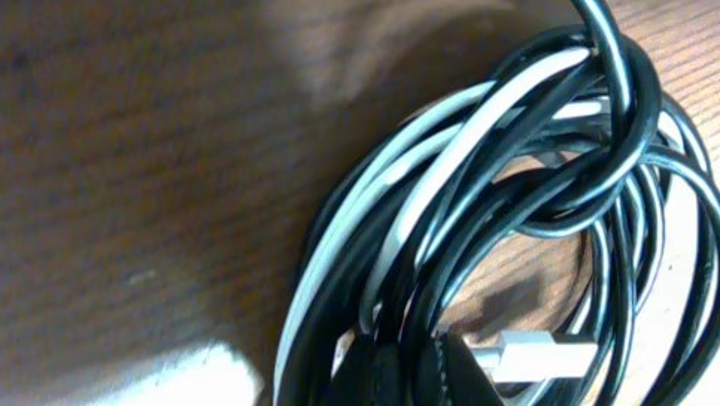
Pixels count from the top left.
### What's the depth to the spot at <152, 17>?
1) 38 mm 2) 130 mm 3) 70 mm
3

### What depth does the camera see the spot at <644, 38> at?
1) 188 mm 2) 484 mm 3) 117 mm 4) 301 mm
3

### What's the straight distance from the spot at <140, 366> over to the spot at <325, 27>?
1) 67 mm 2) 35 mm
1

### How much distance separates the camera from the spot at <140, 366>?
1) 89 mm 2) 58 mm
1

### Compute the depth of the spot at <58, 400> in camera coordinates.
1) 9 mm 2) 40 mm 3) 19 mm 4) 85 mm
4

